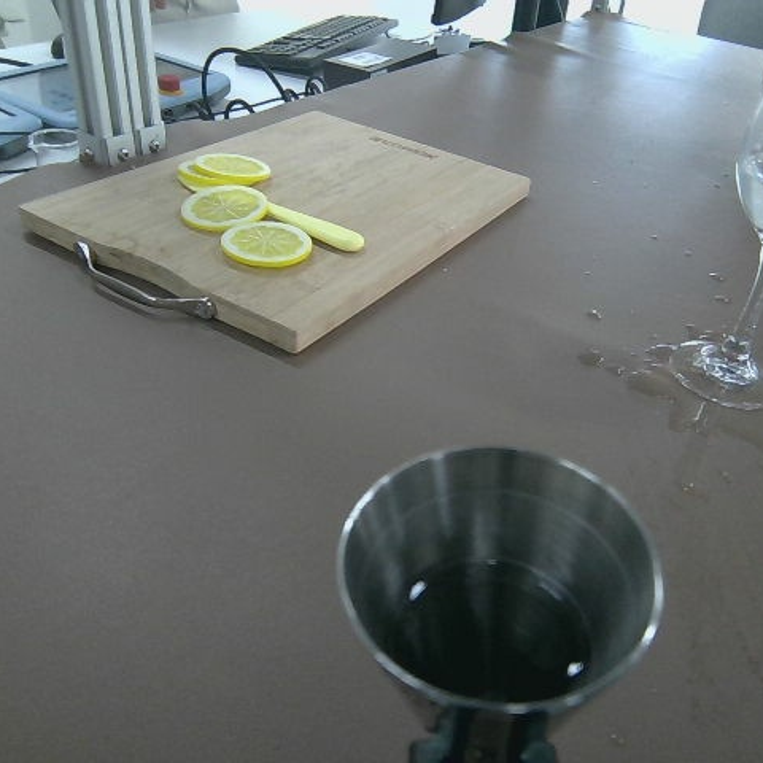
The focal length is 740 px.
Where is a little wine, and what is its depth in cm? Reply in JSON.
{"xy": [480, 636], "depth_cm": 19.0}
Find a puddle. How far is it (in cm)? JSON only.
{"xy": [668, 374], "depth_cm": 45.5}
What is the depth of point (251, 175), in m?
0.561
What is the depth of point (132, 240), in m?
0.477
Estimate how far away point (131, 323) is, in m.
0.433
